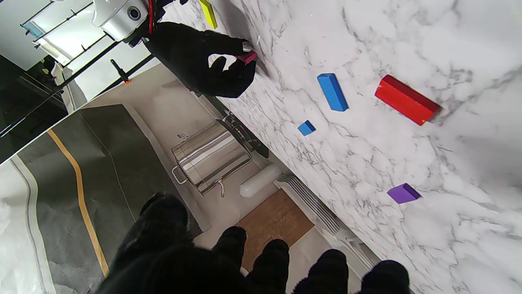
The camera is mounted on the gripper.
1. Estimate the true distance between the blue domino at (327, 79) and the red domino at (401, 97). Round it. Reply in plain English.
The straight-line distance between the blue domino at (327, 79) and the red domino at (401, 97) is 8 centimetres.
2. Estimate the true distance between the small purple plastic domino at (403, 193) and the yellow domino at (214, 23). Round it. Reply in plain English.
The straight-line distance between the small purple plastic domino at (403, 193) and the yellow domino at (214, 23) is 37 centimetres.
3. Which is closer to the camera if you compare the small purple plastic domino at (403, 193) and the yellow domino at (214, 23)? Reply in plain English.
For the small purple plastic domino at (403, 193) versus the yellow domino at (214, 23), closer to the camera is the small purple plastic domino.
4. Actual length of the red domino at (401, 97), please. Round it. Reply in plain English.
Measured end to end, the red domino at (401, 97) is approximately 4 centimetres.
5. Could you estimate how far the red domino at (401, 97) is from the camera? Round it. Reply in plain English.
Along the camera's viewing axis, the red domino at (401, 97) is 16 centimetres out.
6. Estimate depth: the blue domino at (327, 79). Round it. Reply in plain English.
The blue domino at (327, 79) has a depth from the camera of 22 centimetres.
